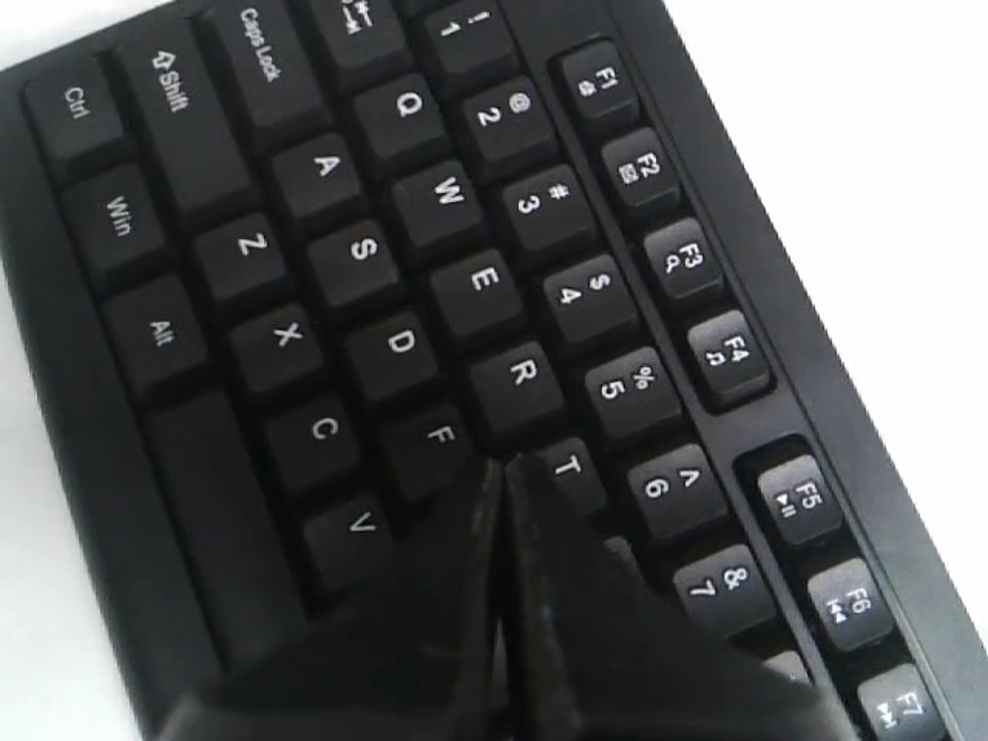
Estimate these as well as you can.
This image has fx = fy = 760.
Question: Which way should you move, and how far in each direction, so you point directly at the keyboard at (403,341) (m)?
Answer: 0.018m left / 0.024m up

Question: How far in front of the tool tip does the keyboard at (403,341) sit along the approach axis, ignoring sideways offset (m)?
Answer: 0.032m

